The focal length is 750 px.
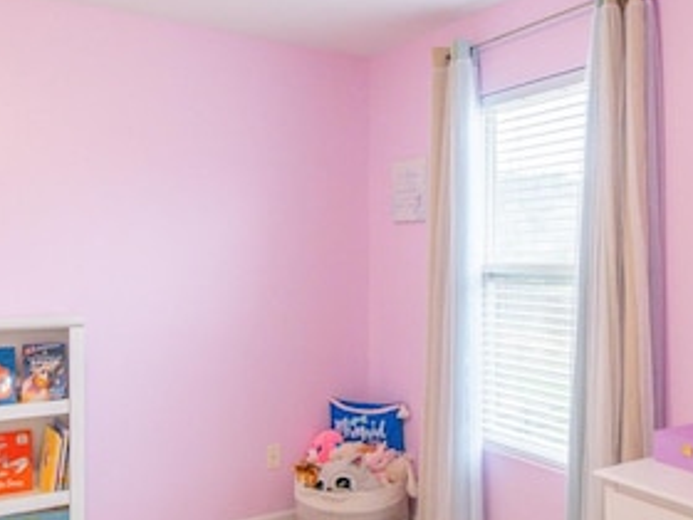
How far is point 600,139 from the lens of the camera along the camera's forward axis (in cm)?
249

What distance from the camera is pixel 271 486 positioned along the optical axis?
3931 mm

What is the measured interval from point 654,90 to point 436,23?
4.53ft

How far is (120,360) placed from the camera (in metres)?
3.61

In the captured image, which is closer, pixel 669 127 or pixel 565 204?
pixel 669 127

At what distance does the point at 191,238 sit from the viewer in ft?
12.3

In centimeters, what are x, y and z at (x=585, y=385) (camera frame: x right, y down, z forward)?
(85, 44, 255)

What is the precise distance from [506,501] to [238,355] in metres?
1.49

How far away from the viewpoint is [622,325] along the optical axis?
242 centimetres

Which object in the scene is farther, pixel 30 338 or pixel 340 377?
pixel 340 377

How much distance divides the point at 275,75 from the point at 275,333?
1289 mm

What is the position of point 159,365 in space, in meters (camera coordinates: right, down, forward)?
(-0.81, 0.48, 3.68)

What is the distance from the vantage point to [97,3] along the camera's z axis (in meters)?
3.49

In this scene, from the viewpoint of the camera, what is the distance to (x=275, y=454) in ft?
12.9

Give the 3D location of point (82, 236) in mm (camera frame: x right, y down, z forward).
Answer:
(-1085, -101, 3531)

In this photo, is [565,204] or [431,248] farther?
[431,248]

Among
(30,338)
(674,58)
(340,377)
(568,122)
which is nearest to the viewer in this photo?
(674,58)

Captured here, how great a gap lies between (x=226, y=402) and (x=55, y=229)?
109cm

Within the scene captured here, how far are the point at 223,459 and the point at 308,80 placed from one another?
1.93 m

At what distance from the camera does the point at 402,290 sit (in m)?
3.88

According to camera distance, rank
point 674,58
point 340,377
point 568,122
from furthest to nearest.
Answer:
point 340,377, point 568,122, point 674,58

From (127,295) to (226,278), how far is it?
45 cm

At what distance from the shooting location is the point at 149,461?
12.0 ft
